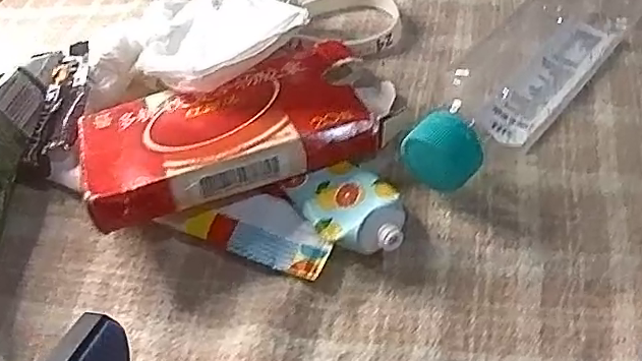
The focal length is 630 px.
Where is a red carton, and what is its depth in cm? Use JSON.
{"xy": [165, 153], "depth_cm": 27.2}
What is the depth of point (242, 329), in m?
0.242
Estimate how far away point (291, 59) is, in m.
0.334
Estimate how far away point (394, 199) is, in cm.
26.4
